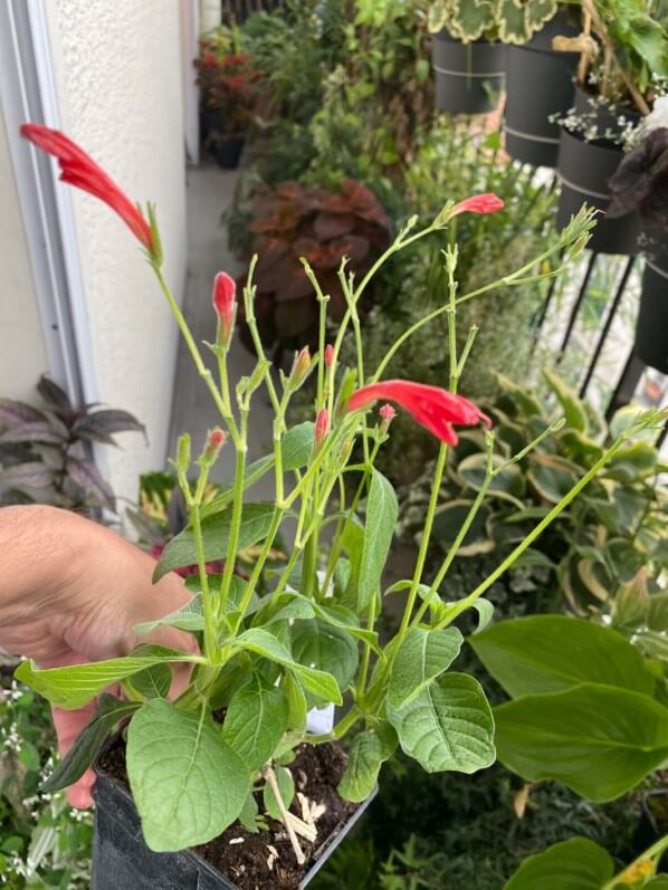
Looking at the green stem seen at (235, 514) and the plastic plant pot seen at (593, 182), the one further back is the plastic plant pot.
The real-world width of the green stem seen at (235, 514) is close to 0.3 cm.
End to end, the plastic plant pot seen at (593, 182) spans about 16.1 cm.
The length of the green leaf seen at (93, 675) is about 8.9 cm.
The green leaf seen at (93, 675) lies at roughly 60.0 cm from the camera.
